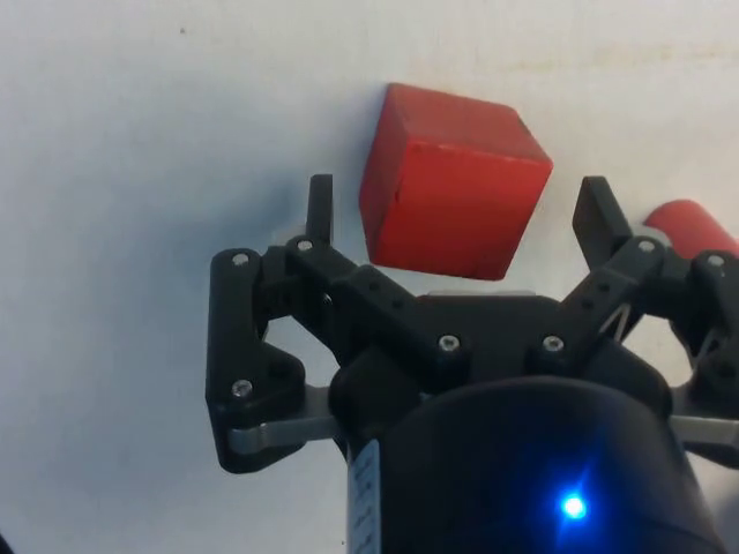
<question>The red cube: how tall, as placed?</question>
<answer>0.053 meters.</answer>
